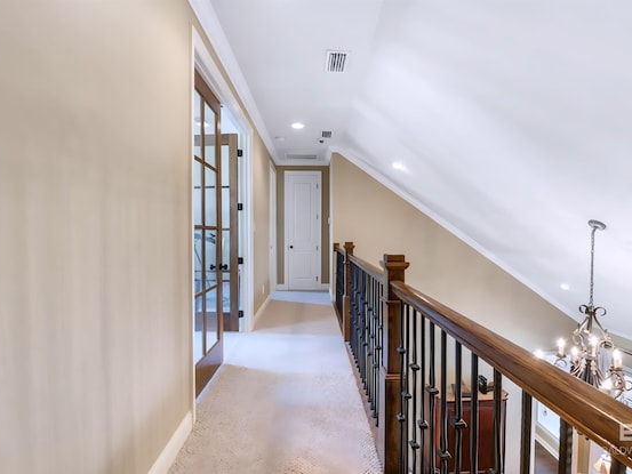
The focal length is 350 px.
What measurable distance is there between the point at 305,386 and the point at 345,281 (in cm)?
145

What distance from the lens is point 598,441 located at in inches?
19.5

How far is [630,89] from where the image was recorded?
1.54 metres

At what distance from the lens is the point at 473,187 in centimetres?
365

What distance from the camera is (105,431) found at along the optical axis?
123 centimetres

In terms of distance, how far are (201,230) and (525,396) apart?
87.4 inches

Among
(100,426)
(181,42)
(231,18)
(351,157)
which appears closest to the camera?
(100,426)

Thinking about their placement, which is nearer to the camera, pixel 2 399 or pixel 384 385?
pixel 2 399

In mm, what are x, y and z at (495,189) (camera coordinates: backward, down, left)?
(-3350, -466, -1742)

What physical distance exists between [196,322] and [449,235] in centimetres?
454

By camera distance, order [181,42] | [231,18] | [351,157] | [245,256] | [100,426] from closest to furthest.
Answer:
[100,426]
[181,42]
[231,18]
[245,256]
[351,157]

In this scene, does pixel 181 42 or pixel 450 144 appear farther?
pixel 450 144

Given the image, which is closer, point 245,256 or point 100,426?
point 100,426

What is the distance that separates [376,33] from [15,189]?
7.47 ft

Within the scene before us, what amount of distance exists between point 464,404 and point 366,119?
13.3 ft

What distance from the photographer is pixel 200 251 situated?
2544 mm

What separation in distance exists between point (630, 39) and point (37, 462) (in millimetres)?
2414

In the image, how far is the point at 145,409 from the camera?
1.51 meters

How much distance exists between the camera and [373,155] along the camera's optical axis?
4.85 metres

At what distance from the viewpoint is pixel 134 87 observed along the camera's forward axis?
141cm

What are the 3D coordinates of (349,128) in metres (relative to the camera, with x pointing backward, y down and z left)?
(-4.52, -1.40, -0.43)

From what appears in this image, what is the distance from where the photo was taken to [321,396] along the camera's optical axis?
2407mm

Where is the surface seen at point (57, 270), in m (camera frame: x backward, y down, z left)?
(-1.00, 0.09, 0.71)
